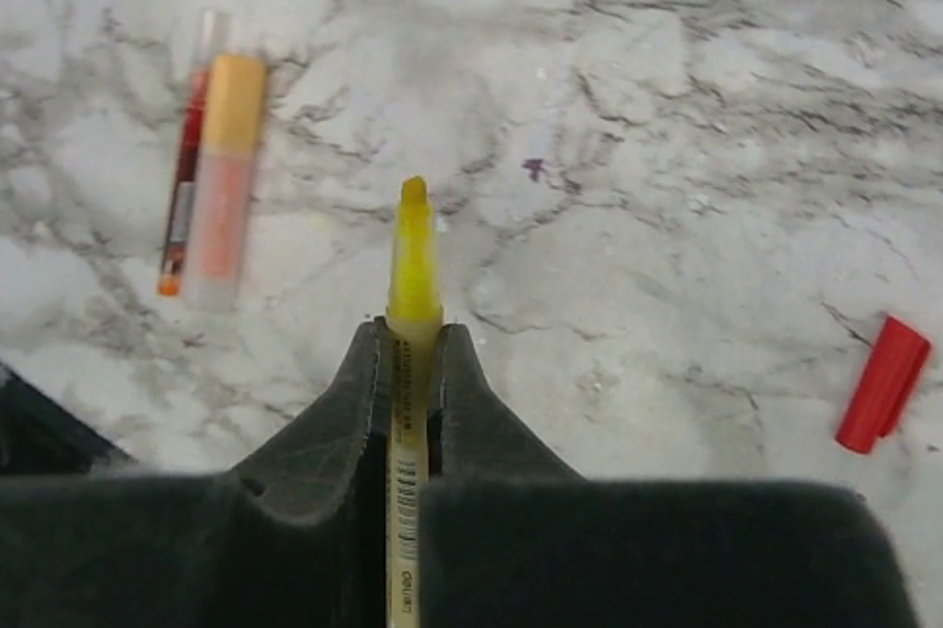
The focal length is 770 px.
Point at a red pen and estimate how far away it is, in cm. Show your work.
Position in the image: (213, 22)
Edge pixels: (164, 295), (216, 11)
Size in pixels = √((216 - 164)² + (295 - 11)²) = 289 px
Real size ≈ 14.1 cm
Distance from the camera = focal length × real size / size in pixels = 770 × 14.1 / 289 = 37.6 cm
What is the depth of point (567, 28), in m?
0.281
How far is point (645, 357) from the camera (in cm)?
26.8
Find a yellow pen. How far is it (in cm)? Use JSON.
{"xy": [414, 313], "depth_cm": 13.7}
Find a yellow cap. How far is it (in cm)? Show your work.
Position in the image: (236, 88)
Edge pixels: (228, 148), (242, 56)
Size in pixels = √((242 - 228)² + (148 - 56)²) = 93 px
Real size ≈ 4.2 cm
Distance from the camera = focal length × real size / size in pixels = 770 × 4.2 / 93 = 34.8 cm
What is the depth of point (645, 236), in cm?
26.8
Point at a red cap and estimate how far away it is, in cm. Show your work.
Position in the image: (899, 357)
Edge pixels: (855, 451), (911, 329)
Size in pixels = √((911 - 855)² + (451 - 329)²) = 134 px
Real size ≈ 4.0 cm
Distance from the camera = focal length × real size / size in pixels = 770 × 4.0 / 134 = 23.0 cm
